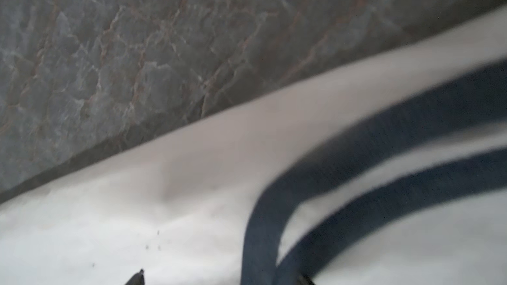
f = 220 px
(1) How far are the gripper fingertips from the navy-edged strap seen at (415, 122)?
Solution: It's 9.6 centimeters.
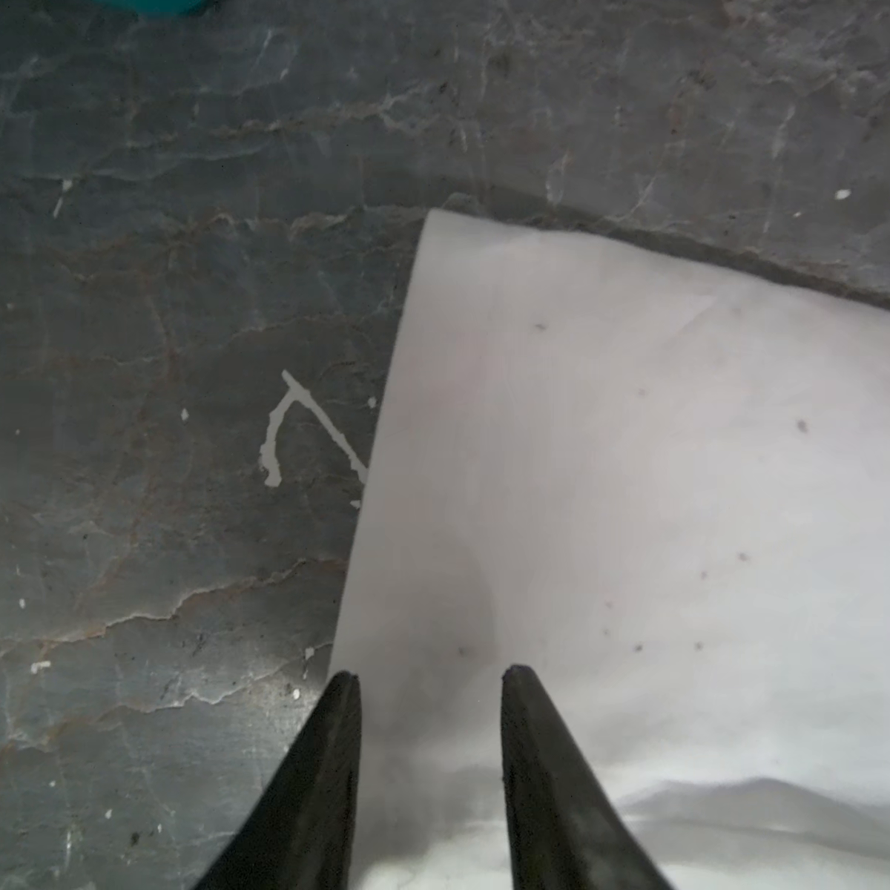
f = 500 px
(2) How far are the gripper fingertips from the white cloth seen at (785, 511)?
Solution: It's 8.9 centimeters.
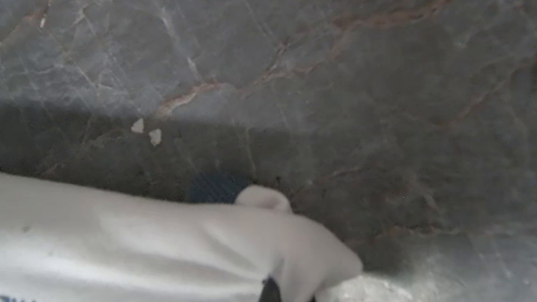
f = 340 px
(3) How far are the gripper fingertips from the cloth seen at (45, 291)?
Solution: It's 8.5 centimeters.
